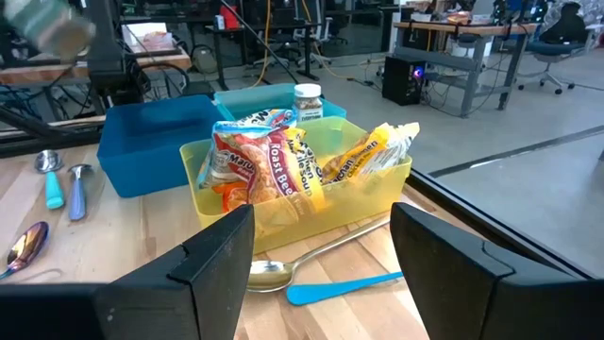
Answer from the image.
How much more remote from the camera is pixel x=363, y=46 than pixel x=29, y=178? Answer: Along the optical axis, pixel x=363, y=46 lies beyond pixel x=29, y=178 by 506 centimetres.
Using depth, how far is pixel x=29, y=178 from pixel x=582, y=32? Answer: Taking depth into account, pixel x=29, y=178 and pixel x=582, y=32 are 466 centimetres apart.
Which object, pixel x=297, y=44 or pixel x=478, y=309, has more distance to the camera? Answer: Between pixel x=297, y=44 and pixel x=478, y=309, the object deeper in the scene is pixel x=297, y=44.
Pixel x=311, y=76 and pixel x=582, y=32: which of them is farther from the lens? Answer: Between pixel x=311, y=76 and pixel x=582, y=32, the greater distance from the camera belongs to pixel x=311, y=76.
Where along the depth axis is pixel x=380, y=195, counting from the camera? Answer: Seen from the camera, pixel x=380, y=195 lies at a depth of 36 centimetres.
